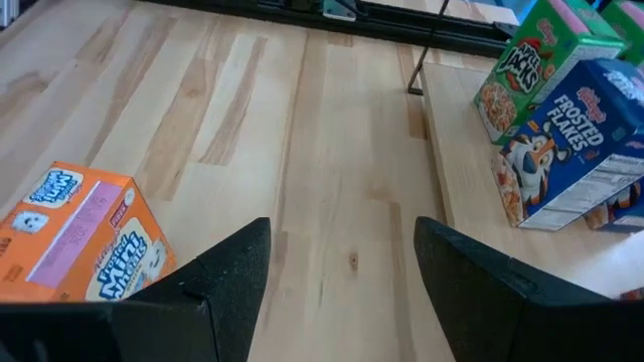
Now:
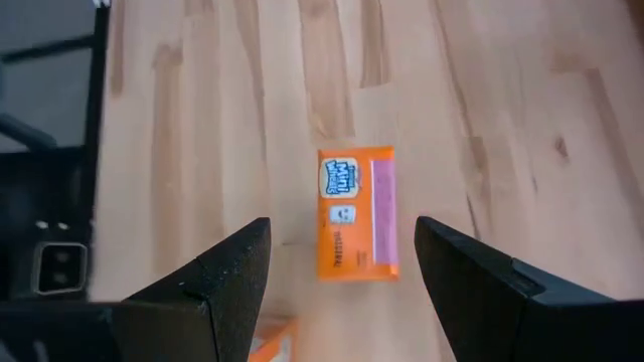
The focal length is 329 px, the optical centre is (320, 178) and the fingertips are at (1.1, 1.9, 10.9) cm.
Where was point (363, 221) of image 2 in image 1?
[46, 235]
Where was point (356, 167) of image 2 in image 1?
[79, 183]
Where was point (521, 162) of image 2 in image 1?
[316, 265]
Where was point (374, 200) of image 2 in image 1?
[73, 218]
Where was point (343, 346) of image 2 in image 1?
out of view
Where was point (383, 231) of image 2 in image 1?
[59, 251]
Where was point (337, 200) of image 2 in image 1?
[34, 207]
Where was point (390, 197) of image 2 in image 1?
[93, 220]
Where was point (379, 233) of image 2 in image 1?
[53, 252]
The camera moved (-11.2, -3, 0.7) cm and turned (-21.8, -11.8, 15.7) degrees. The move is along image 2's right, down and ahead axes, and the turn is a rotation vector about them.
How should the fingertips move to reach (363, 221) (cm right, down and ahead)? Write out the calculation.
In image 1: (46, 235)
Lens distortion: small
Corrected for the turn = (46, 235) rotated by (21.8, 11.8, -15.7) degrees = (155, 164)
Parallax in x = 155 - 363 = -208 px
Pixels from centre = 155 - 320 = -165 px
Depth = (focal length * move right - pixels from centre * move ahead) / parallax = (329 * (-11.2) - (-165) * 0.7) / (-208) = (-3684.8 - (-115.5)) / (-208) = -3569.3 / (-208) = 17.2 cm
Right of the camera = (x - centre x) * depth / focal length = (363 - 320) * 17.2 / 329 = 2.2 cm
Down from the camera = (y - centre y) * depth / focal length = (221 - 178) * 17.2 / 329 = 2.2 cm
From the fingertips = (right, down, depth) - fingertips = (2.2, 2.2, 17.2) - (1.1, 1.9, 10.9) = (1.1, 0.3, 6.3) cm
Would closing now pinch that exact spot? no
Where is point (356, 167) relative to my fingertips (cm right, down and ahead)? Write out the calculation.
In image 1: (79, 183)
Lens distortion: small
Corrected for the turn = (79, 183) rotated by (21.8, 11.8, -15.7) degrees = (158, 114)
Parallax in x = 158 - 356 = -198 px
Pixels from centre = 158 - 320 = -162 px
Depth = (focal length * move right - pixels from centre * move ahead) / parallax = (329 * (-11.2) - (-162) * 0.7) / (-198) = (-3684.8 - (-113.4)) / (-198) = -3571.4 / (-198) = 18.0 cm
Right of the camera = (x - centre x) * depth / focal length = (356 - 320) * 18.0 / 329 = 2.0 cm
Down from the camera = (y - centre y) * depth / focal length = (167 - 178) * 18.0 / 329 = -0.6 cm
From the fingertips = (right, down, depth) - fingertips = (2.0, -0.6, 18.0) - (1.1, 1.9, 10.9) = (0.9, -2.5, 7.1) cm
Would closing now pinch that exact spot? no
